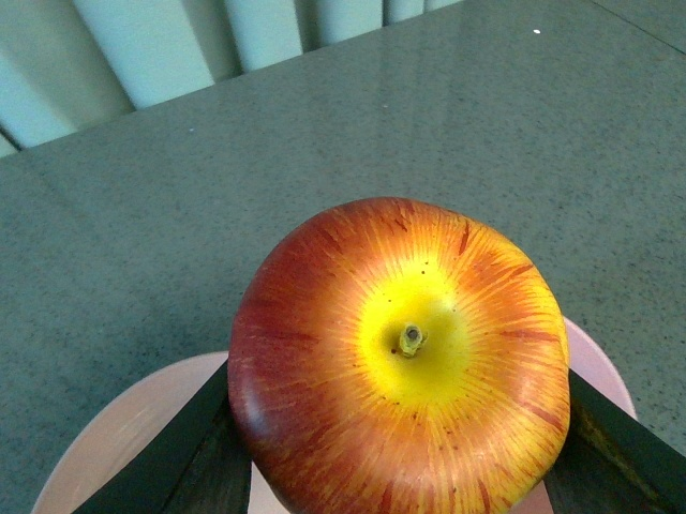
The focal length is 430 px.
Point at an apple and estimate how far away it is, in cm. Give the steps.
Pixel: (399, 352)
Endpoints: (229, 355), (568, 355)
Size in pixels = 568 - 229 = 339 px
Physical size ≈ 6.1 cm
Depth = focal length · physical size / size in pixels = 430 · 6.1 / 339 = 7.7 cm
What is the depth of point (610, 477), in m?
0.068
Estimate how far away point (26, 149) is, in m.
0.426
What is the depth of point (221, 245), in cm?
35.2
